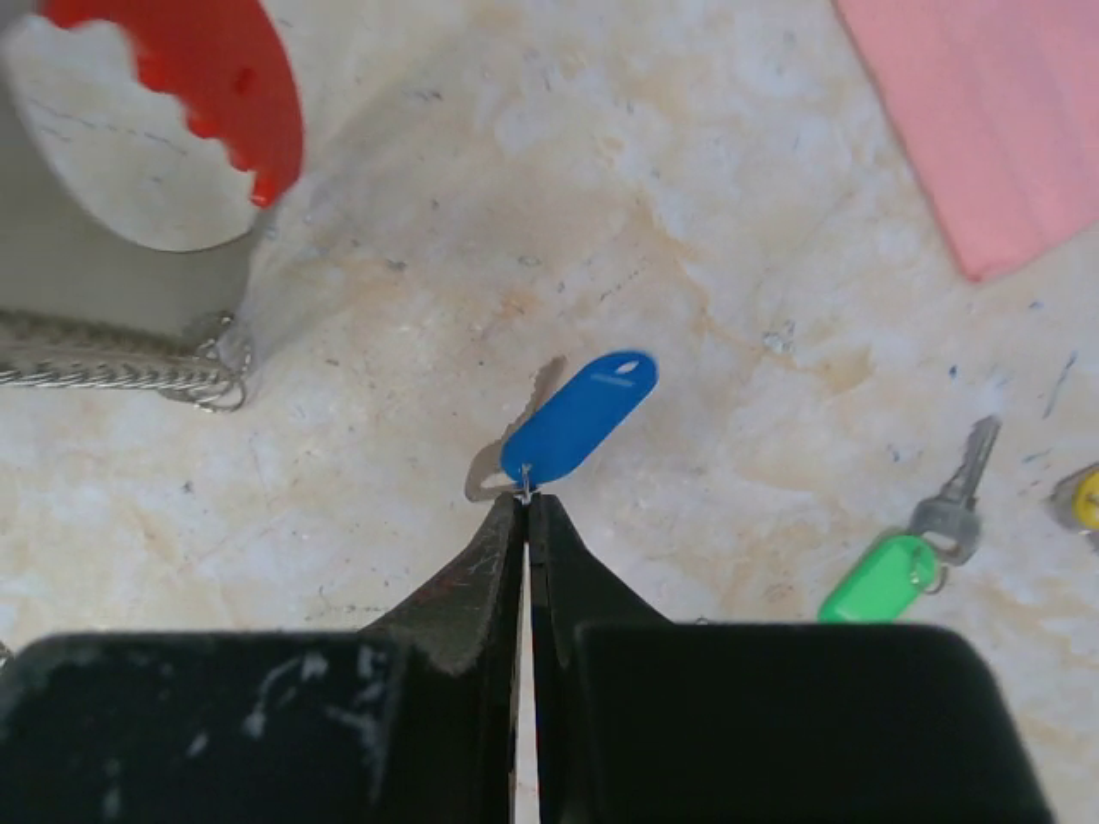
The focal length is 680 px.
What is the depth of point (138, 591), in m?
0.23
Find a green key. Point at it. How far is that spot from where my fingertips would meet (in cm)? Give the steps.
Where the fingertips would meet: at (532, 509), depth ≈ 14.9 cm
Green key: at (898, 570), depth ≈ 23.1 cm
Ahead = object depth - fingertip depth = 23.1 - 14.9 = 8.2 cm
Right of the fingertips ≈ 12.4 cm
Down from the fingertips ≈ 3.3 cm
Straight-line distance = sqrt(ahead^2 + right^2 + down^2) = sqrt(8.2^2 + 12.4^2 + 3.3^2) = 15.2 cm
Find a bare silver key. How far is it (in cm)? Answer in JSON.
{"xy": [945, 519], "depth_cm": 23.3}
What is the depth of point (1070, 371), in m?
0.23
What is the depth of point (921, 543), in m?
0.23
